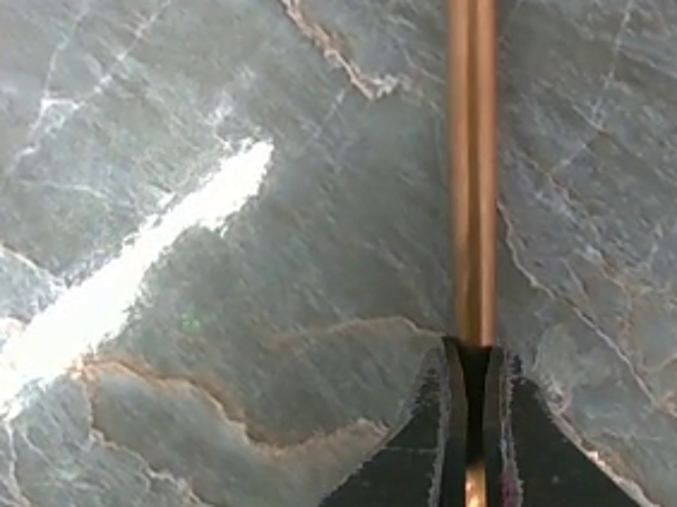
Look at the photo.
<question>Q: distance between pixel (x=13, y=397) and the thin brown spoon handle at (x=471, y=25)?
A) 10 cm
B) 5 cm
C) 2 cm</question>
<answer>A) 10 cm</answer>
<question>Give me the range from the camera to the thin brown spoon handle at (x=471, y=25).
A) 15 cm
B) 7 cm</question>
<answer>A) 15 cm</answer>
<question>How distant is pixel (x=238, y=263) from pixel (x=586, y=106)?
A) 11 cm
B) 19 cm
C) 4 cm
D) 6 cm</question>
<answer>D) 6 cm</answer>
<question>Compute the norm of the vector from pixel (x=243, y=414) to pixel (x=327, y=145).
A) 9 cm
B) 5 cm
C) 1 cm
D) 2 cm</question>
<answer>B) 5 cm</answer>
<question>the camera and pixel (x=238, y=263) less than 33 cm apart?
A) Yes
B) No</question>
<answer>A) Yes</answer>
